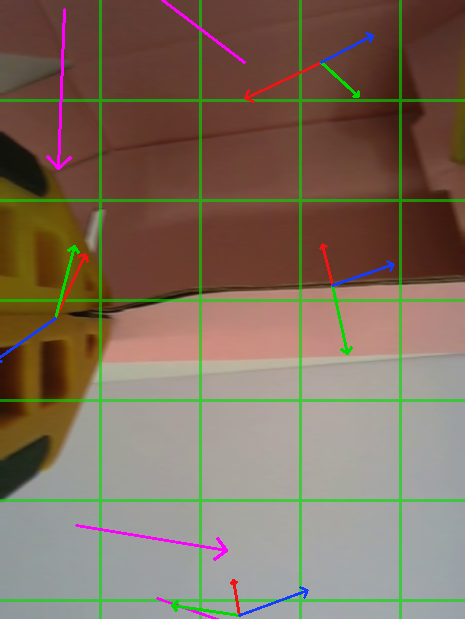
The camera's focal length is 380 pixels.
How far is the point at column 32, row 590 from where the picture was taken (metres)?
0.437
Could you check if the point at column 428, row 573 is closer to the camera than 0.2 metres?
No.
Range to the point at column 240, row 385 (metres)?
0.481
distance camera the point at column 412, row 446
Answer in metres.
0.404
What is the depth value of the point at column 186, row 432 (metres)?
0.472
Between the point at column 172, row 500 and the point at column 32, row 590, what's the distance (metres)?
0.193
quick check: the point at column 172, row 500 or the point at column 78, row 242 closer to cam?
point at column 78, row 242
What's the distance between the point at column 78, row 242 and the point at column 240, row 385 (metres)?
0.422
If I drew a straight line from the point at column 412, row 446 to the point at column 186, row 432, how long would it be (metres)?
0.261
